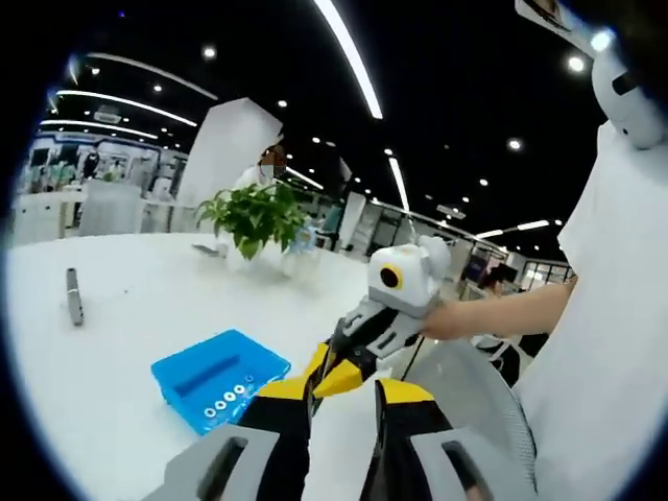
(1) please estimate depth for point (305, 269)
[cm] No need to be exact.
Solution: 73 cm
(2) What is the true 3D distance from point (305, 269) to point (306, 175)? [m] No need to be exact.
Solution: 4.54 m
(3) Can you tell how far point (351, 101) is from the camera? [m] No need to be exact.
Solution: 2.19 m
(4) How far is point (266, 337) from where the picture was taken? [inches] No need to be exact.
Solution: 17 in
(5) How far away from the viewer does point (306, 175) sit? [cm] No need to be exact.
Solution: 463 cm
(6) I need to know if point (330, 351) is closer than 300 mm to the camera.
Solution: yes
